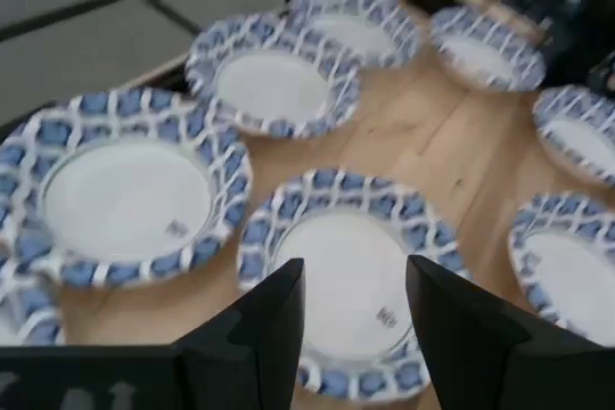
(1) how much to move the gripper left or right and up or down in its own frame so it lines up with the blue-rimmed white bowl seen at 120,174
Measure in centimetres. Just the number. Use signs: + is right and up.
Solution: [-18.8, -2.6]
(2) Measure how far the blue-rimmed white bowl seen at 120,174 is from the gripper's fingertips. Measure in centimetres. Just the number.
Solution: 28.9
